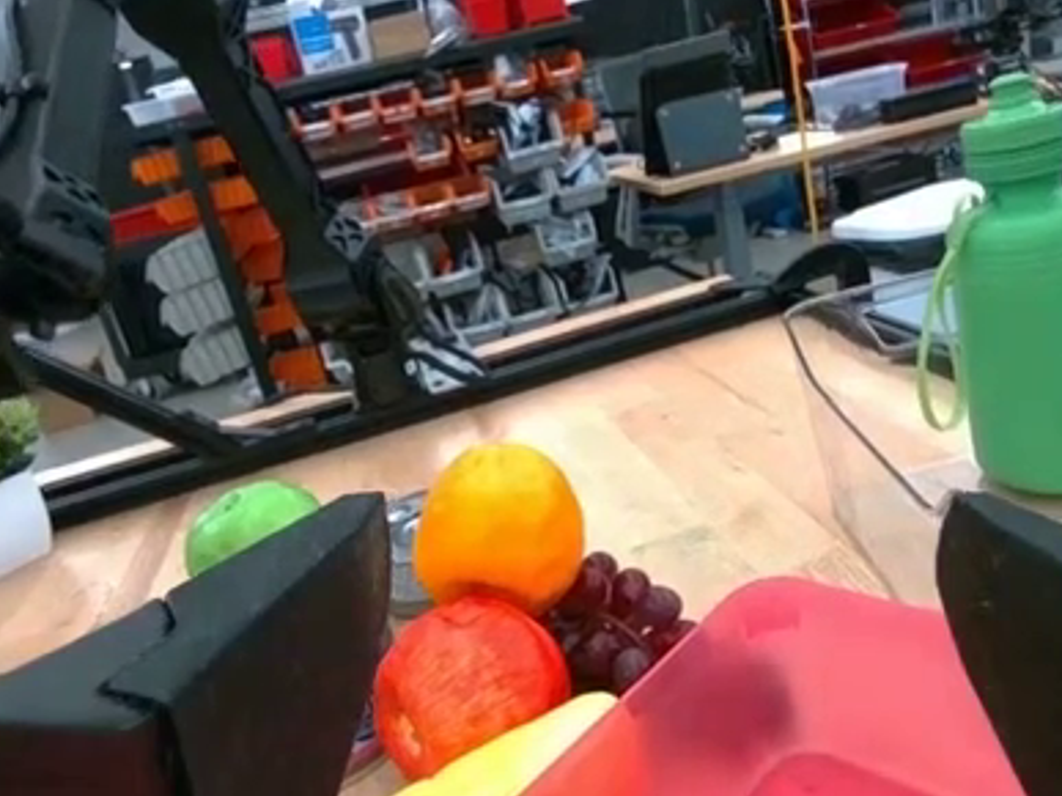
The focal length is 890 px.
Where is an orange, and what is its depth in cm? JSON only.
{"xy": [500, 520], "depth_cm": 34.6}
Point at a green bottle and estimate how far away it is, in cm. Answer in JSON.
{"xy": [1030, 262], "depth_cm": 38.9}
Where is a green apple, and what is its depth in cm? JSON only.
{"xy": [262, 506], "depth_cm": 46.7}
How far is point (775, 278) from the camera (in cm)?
81.1
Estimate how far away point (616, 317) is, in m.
0.849
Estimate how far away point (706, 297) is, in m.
0.841
